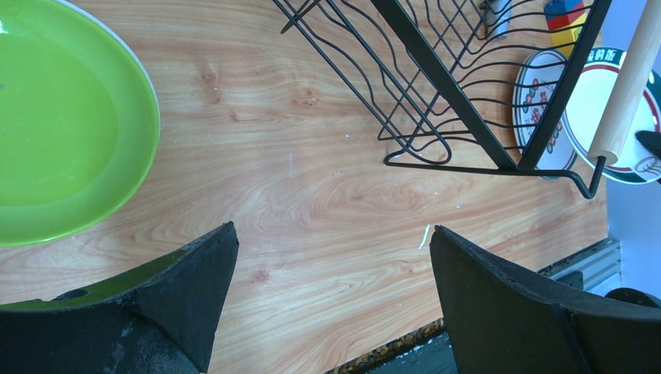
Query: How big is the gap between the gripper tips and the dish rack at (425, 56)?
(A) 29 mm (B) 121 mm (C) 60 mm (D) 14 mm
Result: B
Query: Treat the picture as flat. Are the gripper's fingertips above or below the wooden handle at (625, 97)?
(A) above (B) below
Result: B
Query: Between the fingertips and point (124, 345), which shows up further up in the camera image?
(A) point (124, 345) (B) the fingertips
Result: B
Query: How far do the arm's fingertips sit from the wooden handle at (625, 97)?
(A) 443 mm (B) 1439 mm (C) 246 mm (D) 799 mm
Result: C
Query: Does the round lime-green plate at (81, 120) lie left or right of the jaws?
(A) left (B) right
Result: A
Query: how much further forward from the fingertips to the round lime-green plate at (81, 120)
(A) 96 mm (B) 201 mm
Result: A
